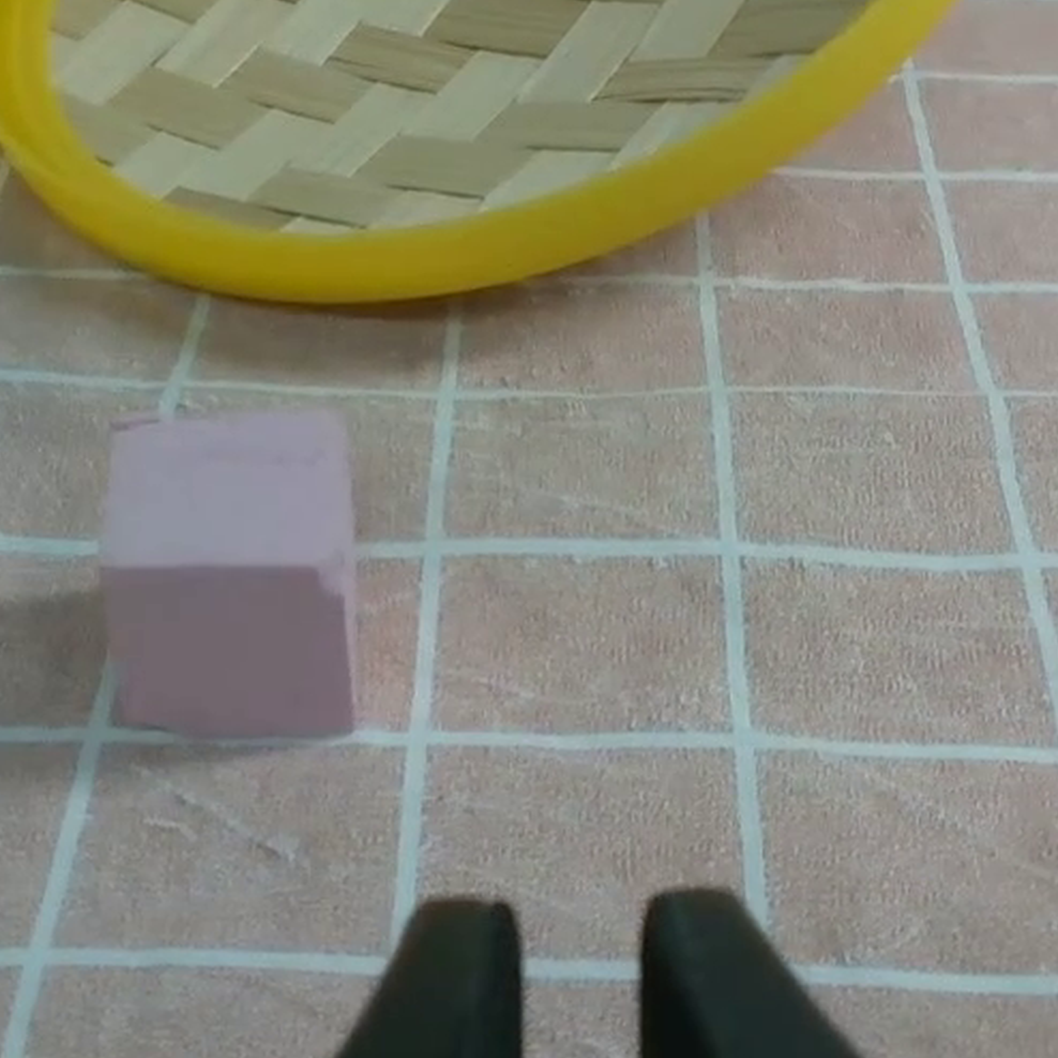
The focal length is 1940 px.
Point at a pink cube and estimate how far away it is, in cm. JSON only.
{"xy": [230, 542], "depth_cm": 26.7}
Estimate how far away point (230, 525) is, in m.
0.27
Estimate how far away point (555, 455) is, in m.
0.33
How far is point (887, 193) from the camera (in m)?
0.39
